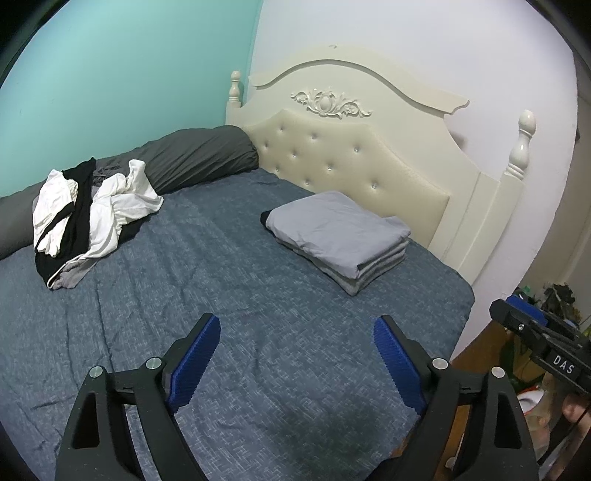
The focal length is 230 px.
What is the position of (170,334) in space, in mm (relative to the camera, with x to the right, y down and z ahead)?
(-253, 163, 385)

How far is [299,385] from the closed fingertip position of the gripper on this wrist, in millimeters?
284

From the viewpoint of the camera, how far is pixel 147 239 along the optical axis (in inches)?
23.72

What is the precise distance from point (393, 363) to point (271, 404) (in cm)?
29.9

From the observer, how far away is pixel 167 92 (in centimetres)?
83.6

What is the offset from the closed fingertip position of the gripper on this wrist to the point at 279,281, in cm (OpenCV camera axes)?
(-4.3, 3.5, 41.1)

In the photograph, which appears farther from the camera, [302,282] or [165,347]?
[302,282]

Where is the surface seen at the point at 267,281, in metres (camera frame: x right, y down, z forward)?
(-0.071, 0.069, 0.539)

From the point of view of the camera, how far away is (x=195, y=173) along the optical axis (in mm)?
882

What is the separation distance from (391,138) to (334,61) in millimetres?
375

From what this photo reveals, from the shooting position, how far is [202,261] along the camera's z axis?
57.0cm

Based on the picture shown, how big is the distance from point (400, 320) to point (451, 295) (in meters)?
0.203

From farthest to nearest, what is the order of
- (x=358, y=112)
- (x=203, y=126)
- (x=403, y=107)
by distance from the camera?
(x=203, y=126) → (x=358, y=112) → (x=403, y=107)

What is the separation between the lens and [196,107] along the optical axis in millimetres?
1007

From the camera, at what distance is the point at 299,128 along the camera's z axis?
2.791ft

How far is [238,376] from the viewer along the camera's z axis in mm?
342

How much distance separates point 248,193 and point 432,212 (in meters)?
0.696

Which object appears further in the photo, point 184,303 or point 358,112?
point 358,112

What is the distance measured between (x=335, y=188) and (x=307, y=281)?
448 mm

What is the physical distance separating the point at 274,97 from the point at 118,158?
0.768 m

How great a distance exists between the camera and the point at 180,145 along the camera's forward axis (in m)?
0.843

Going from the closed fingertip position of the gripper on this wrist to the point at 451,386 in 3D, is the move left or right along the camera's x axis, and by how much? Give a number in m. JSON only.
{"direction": "right", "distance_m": 0.057}

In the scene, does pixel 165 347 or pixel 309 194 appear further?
pixel 309 194

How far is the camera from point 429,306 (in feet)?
1.607

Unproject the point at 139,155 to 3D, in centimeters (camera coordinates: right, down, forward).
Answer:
(-68.8, -41.9, 74.9)

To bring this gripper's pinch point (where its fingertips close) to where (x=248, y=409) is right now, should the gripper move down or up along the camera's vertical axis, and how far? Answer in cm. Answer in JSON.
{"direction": "down", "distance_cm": 21.3}

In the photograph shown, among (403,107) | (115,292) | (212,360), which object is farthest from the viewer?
(403,107)
